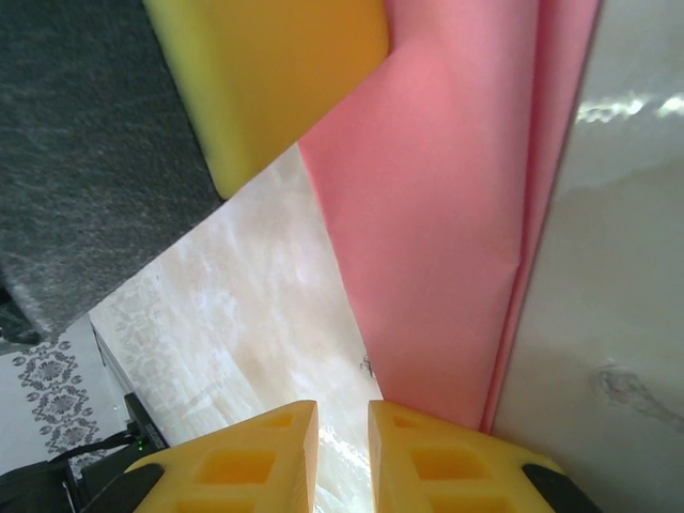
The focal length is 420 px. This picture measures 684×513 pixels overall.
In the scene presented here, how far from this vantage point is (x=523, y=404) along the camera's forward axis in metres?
0.071

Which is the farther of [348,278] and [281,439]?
[348,278]

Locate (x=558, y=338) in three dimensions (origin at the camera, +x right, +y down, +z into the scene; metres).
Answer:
(0.032, 0.012, 0.063)

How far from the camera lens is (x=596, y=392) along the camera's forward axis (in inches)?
2.38

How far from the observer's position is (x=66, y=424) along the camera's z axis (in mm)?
641

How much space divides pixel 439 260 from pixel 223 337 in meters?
0.127

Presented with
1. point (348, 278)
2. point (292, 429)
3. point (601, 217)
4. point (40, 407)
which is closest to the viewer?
point (601, 217)

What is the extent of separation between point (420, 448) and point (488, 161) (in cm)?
4.7

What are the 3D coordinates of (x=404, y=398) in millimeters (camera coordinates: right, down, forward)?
(14, 31, 94)

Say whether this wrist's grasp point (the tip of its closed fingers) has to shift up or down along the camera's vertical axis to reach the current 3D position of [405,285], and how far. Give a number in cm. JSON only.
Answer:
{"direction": "up", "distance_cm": 3.0}

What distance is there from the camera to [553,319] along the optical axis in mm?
63

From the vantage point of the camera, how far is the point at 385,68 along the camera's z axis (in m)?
0.066

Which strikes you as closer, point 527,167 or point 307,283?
point 527,167

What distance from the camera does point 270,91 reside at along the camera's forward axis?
0.148 feet

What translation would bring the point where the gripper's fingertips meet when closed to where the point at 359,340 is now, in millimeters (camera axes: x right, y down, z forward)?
(4, -16, 10)

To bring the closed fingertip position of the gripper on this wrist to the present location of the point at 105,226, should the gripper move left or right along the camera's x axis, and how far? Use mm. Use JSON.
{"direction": "left", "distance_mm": 24}

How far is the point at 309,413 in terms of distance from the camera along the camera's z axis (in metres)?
0.082

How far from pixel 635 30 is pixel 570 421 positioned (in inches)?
2.13

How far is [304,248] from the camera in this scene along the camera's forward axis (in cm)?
11.0

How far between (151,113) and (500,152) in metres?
0.046

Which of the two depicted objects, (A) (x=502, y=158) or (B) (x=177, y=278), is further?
(B) (x=177, y=278)

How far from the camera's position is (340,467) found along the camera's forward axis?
12.8 cm

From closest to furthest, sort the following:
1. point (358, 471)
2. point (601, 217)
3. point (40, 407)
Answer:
point (601, 217), point (358, 471), point (40, 407)

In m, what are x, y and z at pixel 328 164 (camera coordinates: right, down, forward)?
(-0.003, -0.021, 0.090)

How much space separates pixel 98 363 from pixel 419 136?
731mm

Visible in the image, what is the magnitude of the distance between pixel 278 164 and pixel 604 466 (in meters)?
0.092

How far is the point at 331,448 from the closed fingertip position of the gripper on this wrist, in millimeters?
42
